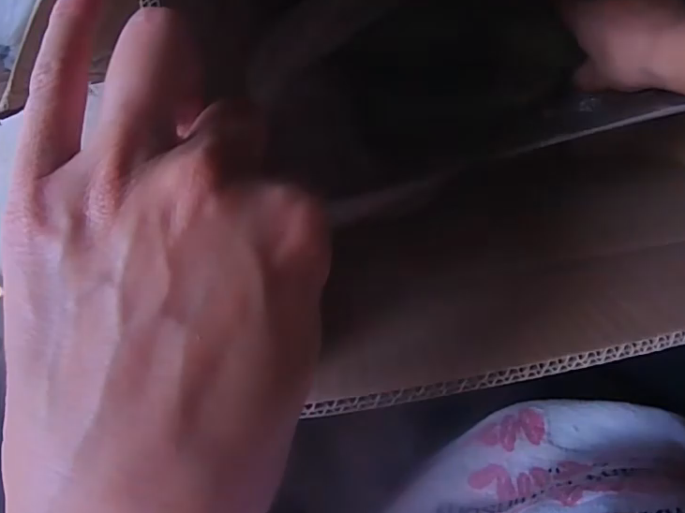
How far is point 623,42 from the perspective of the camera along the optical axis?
285 mm

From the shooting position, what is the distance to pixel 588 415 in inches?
12.57

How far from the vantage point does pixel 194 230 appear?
0.365 feet

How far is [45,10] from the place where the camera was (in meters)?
0.325

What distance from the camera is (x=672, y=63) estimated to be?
9.90 inches

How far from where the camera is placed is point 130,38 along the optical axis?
120 millimetres

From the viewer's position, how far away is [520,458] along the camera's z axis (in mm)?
300

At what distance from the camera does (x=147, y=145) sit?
119 millimetres

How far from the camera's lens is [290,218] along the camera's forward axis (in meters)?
0.120
